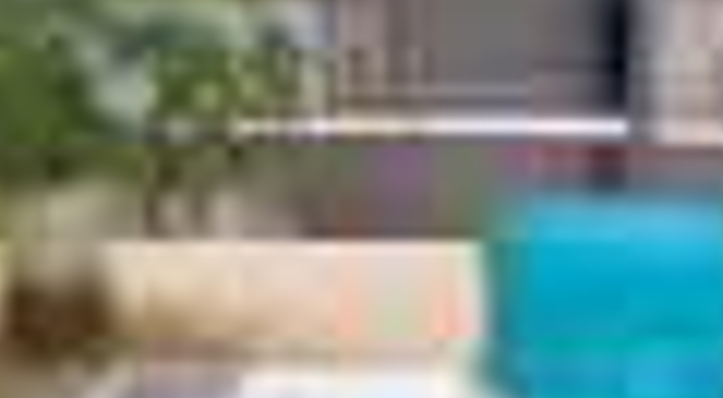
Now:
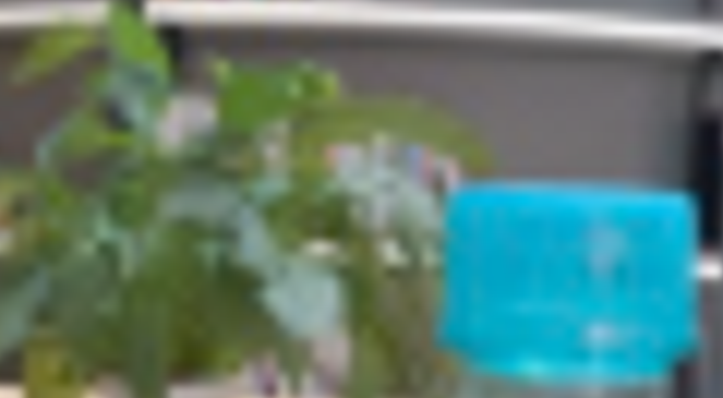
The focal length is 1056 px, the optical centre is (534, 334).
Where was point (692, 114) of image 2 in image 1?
out of view
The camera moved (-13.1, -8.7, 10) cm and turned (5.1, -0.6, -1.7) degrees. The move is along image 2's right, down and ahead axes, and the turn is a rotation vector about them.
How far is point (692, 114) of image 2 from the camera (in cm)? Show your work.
In image 1: out of view, so can't triangulate
Estimated depth ≈ 208.4 cm
